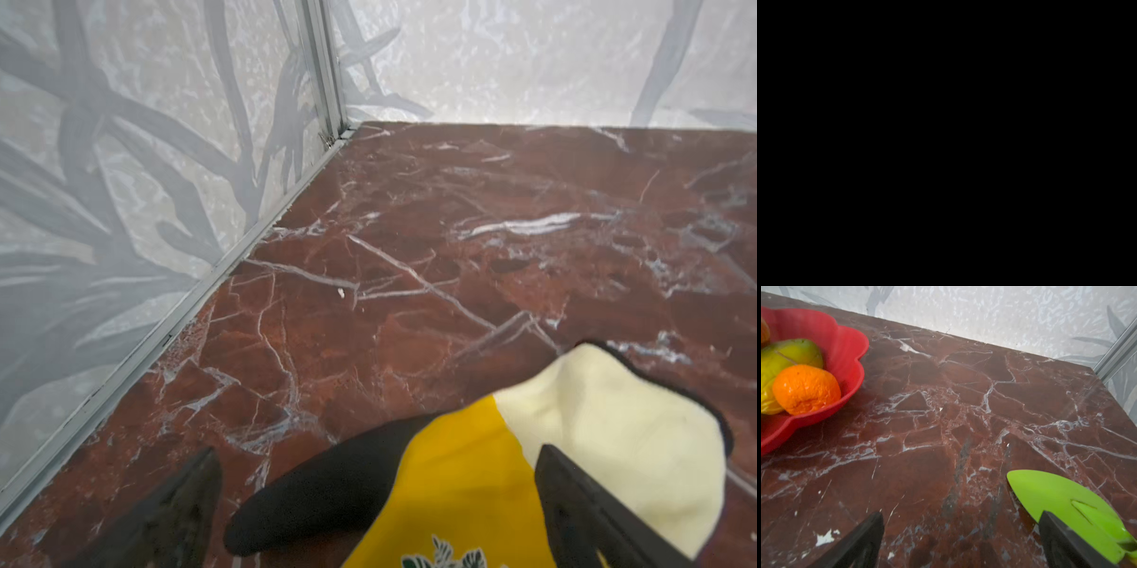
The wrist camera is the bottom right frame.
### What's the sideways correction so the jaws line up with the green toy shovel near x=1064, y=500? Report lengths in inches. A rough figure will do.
Right by 4 in.

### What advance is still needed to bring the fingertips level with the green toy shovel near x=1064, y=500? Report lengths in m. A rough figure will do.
Roughly 0.04 m.

